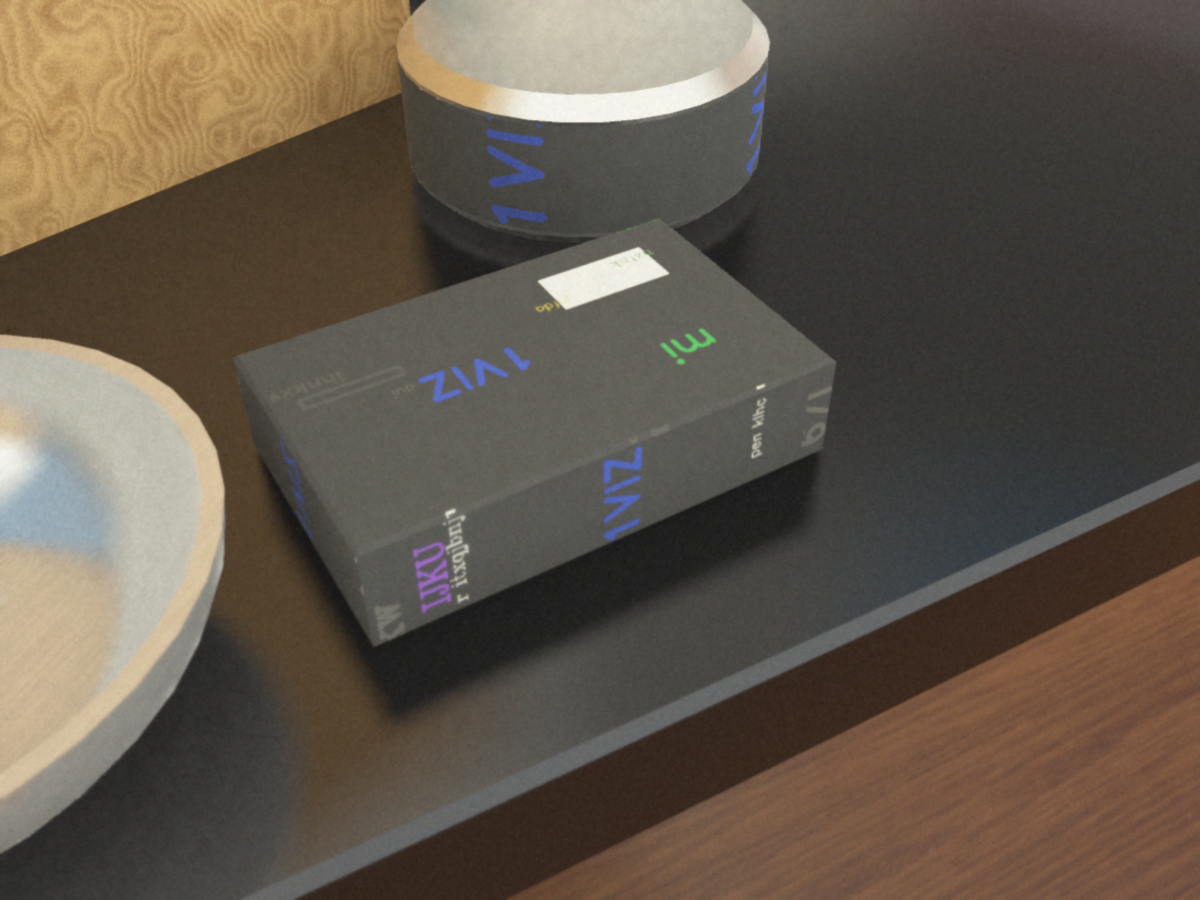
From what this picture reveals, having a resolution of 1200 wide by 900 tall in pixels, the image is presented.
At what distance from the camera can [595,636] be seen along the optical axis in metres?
0.185

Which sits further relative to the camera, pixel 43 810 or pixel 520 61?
pixel 520 61

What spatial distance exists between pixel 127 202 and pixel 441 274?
0.268ft

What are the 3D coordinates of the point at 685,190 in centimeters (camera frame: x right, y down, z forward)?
(1.9, -5.6, 26.2)

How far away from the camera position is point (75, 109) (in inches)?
10.29

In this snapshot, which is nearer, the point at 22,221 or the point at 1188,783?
the point at 22,221

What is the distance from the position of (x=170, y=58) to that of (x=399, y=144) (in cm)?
5.7

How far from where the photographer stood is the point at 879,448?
0.217m

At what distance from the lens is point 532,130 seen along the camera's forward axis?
9.71 inches

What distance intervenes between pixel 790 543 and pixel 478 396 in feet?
0.186

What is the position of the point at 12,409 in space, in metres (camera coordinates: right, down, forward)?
(-0.094, -0.007, 0.193)

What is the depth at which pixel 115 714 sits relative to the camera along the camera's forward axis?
13.8cm

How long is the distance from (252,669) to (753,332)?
9.8cm

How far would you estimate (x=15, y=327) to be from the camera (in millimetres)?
245

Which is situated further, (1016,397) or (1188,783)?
(1188,783)

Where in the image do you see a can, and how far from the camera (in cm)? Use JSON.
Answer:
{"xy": [582, 110], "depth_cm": 24.5}

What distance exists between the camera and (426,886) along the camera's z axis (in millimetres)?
169

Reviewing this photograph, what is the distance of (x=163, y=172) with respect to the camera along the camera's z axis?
284 mm
